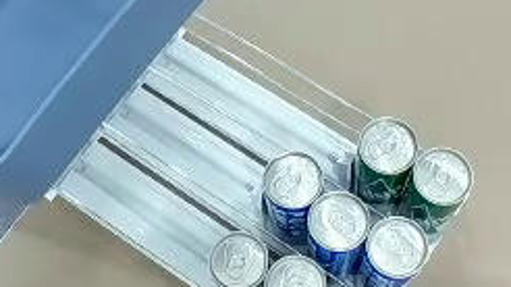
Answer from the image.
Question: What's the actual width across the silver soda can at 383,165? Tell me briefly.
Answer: The silver soda can at 383,165 is roughly 5 centimeters across.

